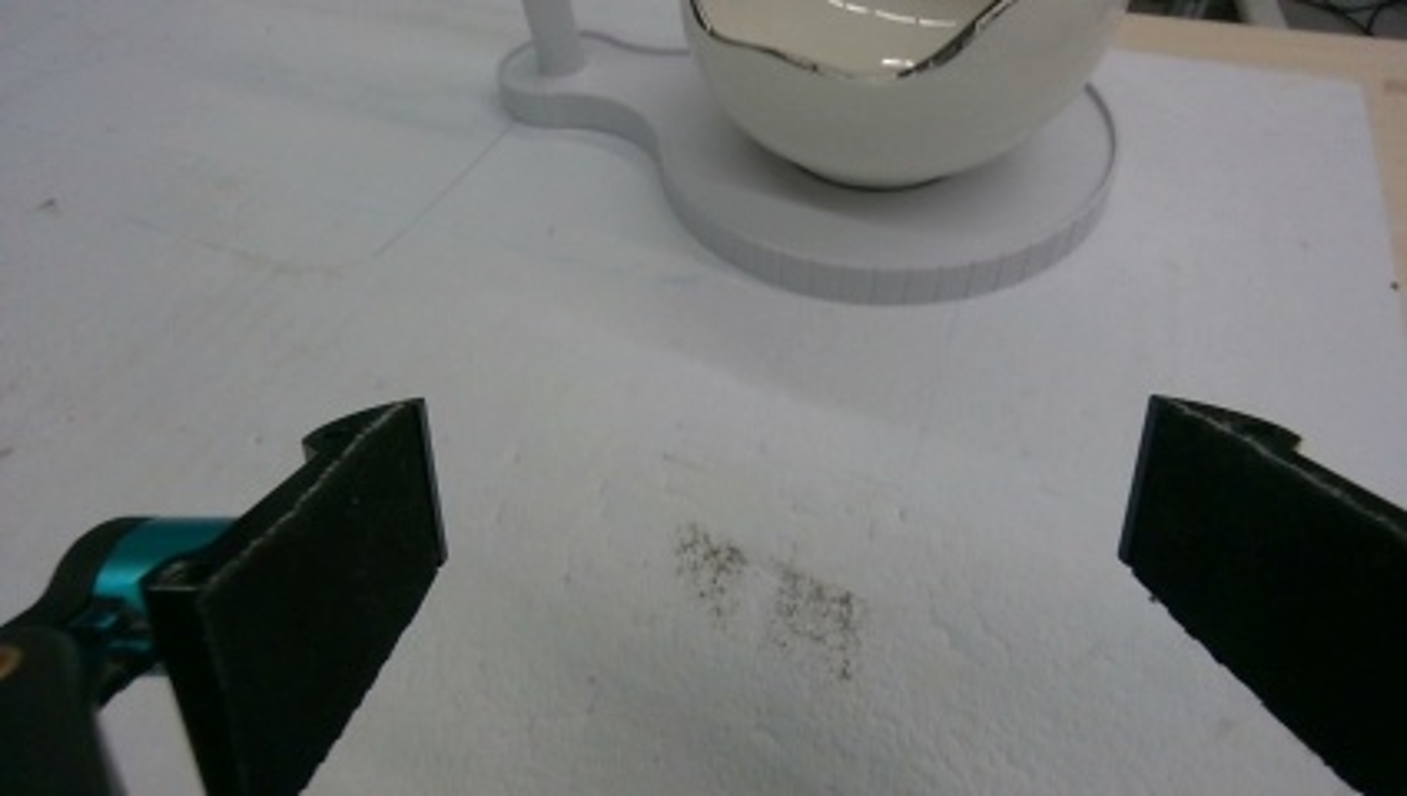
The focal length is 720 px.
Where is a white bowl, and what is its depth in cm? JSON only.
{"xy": [890, 91], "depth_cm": 19.0}
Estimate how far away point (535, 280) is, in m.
0.255
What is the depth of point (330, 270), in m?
0.267
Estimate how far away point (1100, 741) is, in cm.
15.4
